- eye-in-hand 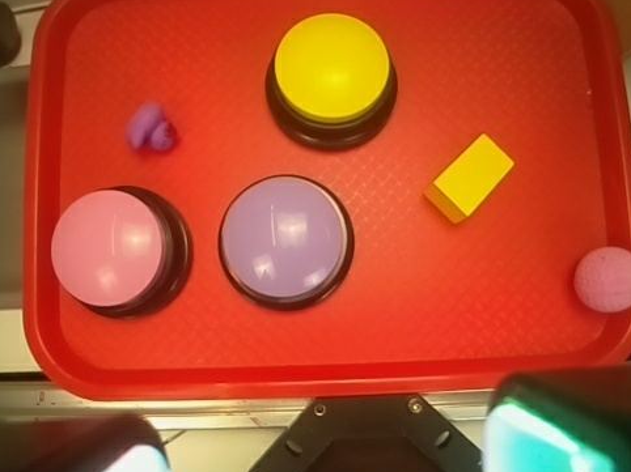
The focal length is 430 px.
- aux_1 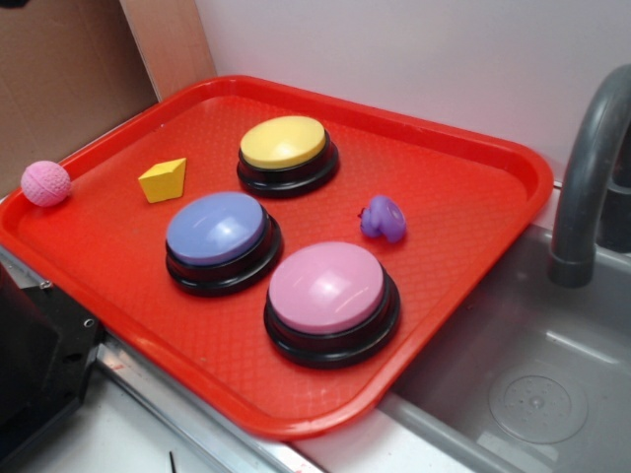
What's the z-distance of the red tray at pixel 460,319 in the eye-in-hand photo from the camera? Around 279 mm.
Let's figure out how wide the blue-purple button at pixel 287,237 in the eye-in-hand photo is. Close to 74 mm.
